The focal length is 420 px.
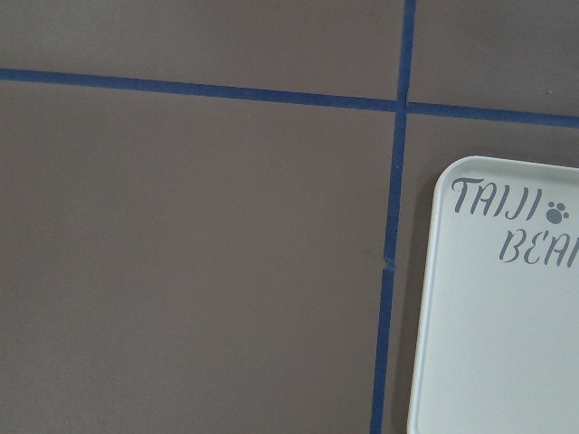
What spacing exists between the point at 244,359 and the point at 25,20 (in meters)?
0.35

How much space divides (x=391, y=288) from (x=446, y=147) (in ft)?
0.43

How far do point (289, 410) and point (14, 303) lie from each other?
254mm

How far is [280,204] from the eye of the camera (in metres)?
0.36

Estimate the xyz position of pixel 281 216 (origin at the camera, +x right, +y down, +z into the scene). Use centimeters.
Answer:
(-0.7, -0.2, 36.2)

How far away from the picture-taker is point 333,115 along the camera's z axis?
362 millimetres

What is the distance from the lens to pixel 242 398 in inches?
14.21

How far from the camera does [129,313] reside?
0.36 metres

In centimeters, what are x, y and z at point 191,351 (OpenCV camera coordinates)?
(-8.4, 11.3, 36.1)

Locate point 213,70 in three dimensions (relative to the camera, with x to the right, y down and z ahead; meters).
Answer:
(-0.066, -0.128, 0.362)

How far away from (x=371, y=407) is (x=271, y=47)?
1.054 feet

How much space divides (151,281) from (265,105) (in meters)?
0.18

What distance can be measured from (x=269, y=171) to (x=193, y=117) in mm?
80

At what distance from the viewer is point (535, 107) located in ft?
1.19

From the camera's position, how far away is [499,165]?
1.175ft

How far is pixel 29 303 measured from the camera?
359 millimetres

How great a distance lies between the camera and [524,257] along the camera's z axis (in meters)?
0.36

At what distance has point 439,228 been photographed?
36.0cm
